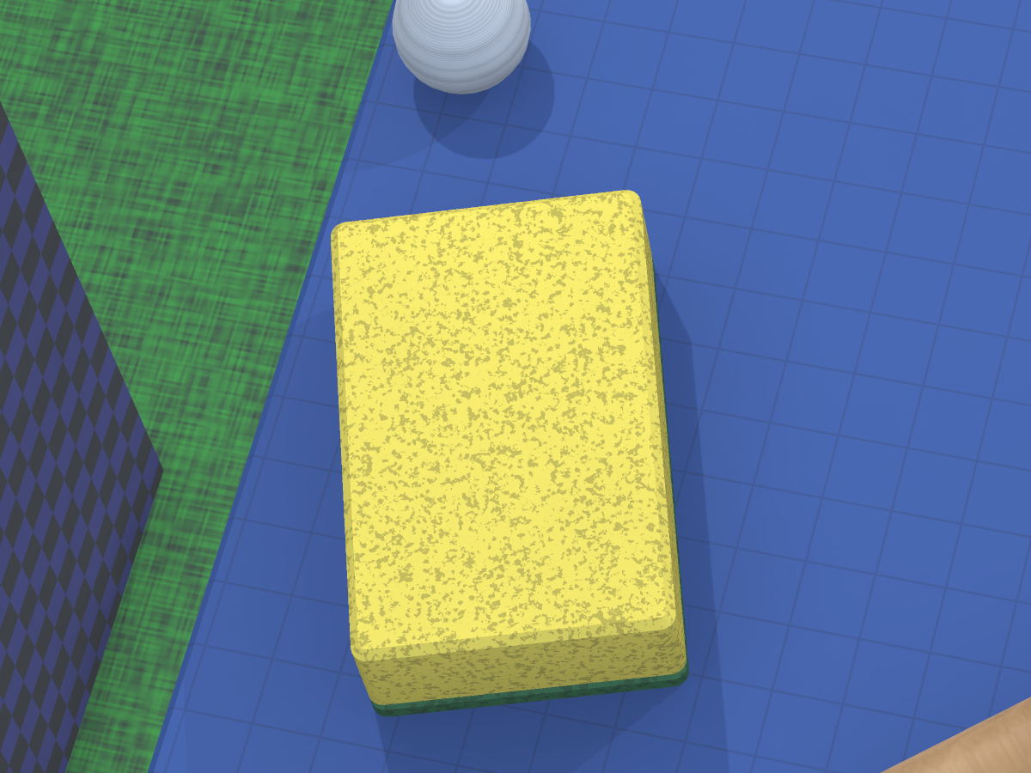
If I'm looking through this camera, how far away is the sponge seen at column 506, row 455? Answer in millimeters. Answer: 1036mm
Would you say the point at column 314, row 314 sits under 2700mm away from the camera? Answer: Yep
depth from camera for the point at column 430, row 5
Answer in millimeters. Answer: 1095mm
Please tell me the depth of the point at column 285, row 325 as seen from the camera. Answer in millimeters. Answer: 1800mm
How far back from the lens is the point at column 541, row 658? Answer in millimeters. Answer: 1024mm
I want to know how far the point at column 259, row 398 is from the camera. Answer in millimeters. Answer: 1787mm
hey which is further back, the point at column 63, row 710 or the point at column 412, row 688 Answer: The point at column 63, row 710
